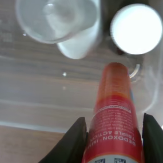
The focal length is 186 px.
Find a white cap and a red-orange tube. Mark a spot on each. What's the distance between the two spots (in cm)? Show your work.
White cap: at (137, 28), depth: about 10.8 cm
Red-orange tube: at (114, 111), depth: about 9.5 cm
Gap in the image plane: about 4.7 cm
Depth gap = 10.8 - 9.5 = 1.3 cm
Total distance = sqrt(gap in the image plane^2 + depth gap^2) = sqrt(4.7^2 + 1.3^2) = 4.9 cm
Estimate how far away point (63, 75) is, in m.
0.241
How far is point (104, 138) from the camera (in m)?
0.080
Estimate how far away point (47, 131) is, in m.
0.260
